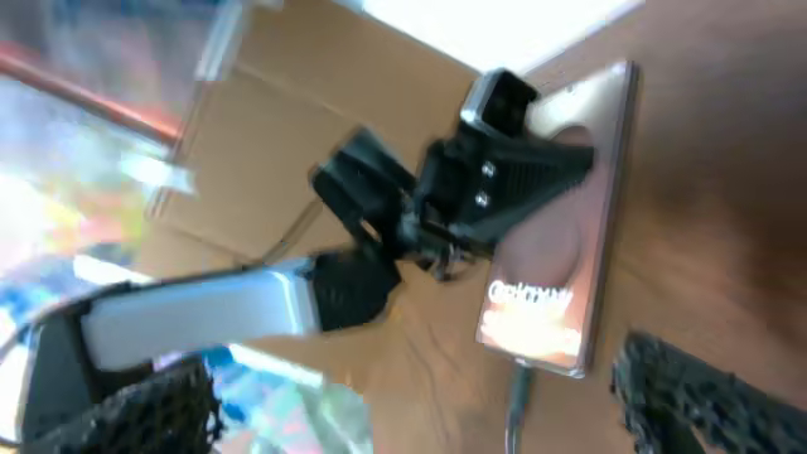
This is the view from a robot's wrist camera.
How far must I push the gripper forward so the fingertips line up with the phone at pixel column 566, row 252 in centimeters? Just the number.
Answer:
10.4
Horizontally speaking, is the phone at pixel column 566, row 252 right of the tool tip? Return a boolean.
Answer:
true
